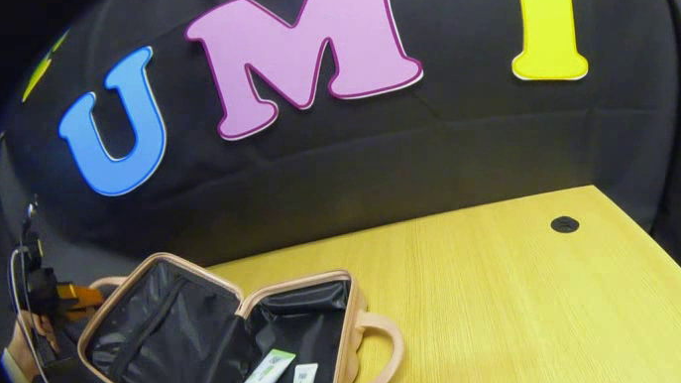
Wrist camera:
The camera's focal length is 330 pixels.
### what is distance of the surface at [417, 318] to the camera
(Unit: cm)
About 42.6 centimetres.

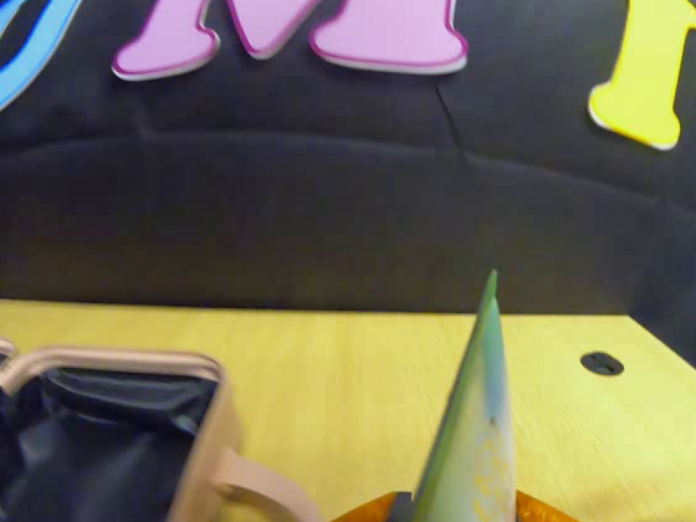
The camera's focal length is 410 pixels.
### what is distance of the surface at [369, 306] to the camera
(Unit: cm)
About 46.3 centimetres.

